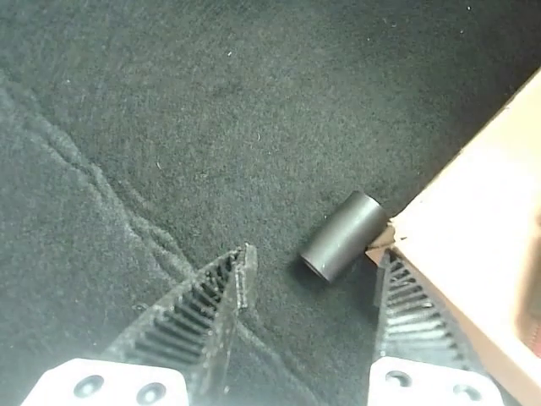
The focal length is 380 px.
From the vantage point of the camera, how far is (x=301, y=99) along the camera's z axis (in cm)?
16.9

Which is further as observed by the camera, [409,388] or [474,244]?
[474,244]

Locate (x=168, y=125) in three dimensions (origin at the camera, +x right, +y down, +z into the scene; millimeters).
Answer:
(-43, -31, 168)

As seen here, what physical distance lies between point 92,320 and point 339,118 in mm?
133

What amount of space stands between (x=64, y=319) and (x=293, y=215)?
10.2cm

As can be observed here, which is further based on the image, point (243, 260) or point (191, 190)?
point (191, 190)

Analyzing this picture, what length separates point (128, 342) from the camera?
0.278ft

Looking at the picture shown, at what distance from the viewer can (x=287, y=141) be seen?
16.6 cm

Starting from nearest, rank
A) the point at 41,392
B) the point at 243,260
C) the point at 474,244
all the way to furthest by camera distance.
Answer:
the point at 41,392, the point at 243,260, the point at 474,244

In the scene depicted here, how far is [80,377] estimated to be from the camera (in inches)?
2.90

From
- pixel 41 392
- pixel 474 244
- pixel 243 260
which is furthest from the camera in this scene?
pixel 474 244

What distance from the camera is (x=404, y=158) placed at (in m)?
0.17

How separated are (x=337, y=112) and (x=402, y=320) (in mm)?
100

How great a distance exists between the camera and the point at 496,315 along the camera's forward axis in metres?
0.15

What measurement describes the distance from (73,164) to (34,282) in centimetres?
5.2

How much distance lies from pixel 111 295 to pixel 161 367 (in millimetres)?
88

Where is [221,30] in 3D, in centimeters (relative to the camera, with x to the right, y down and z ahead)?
(-2.0, -7.6, 17.5)

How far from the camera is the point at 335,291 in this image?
15.6 cm

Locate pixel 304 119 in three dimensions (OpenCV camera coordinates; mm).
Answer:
(17, -34, 168)

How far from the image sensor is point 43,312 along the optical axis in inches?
6.19

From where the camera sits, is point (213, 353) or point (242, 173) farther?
point (242, 173)

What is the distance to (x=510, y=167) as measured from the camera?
0.16m

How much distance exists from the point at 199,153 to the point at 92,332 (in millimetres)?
85
